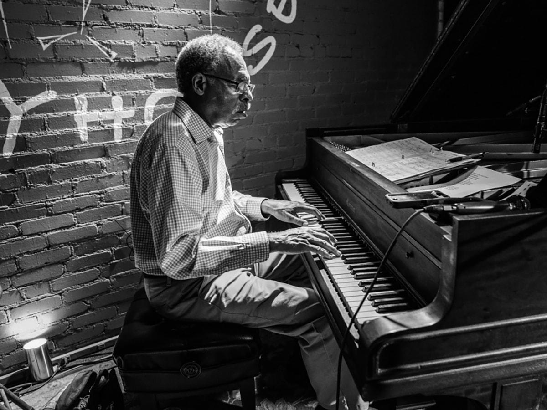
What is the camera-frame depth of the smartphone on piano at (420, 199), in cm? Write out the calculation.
Edges: (386, 200), (448, 196)
True span parallel to the image plane ≈ 18.7 cm
Apparent span = √((448 − 386)² + (200 − 196)²) = 62 px
Focal length ≈ 400 px
Distance from the camera = focal length × true span / apparent span = 400 × 18.7 / 62 = 120.6 cm
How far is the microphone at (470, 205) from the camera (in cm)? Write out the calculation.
Edges: (422, 211), (529, 201)
True span parallel to the image plane ≈ 29.1 cm
Apparent span = √((529 − 422)² + (211 − 201)²) = 107 px
Distance from the camera = focal length × true span / apparent span = 400 × 29.1 / 107 = 108.8 cm
